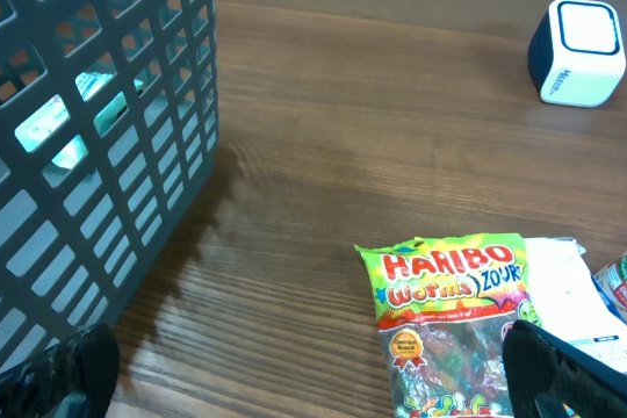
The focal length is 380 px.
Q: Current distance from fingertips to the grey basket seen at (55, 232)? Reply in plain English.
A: The separation between the fingertips and the grey basket measures 15.8 centimetres.
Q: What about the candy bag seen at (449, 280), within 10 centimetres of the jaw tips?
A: No.
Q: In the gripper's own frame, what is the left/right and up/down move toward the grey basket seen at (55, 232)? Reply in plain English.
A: In the gripper's frame, pointing the fingers straight at the grey basket seen at (55, 232) calls for a shift of 12.8 centimetres left and 2.0 centimetres down.
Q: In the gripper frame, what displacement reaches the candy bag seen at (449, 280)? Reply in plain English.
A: The hand-frame displacement from the fingertips to the candy bag seen at (449, 280) is 10.6 centimetres right, 10.4 centimetres down and 16.5 centimetres forward.
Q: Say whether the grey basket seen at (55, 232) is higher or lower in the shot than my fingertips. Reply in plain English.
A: In the shot, the grey basket seen at (55, 232) appears higher than the fingertips.
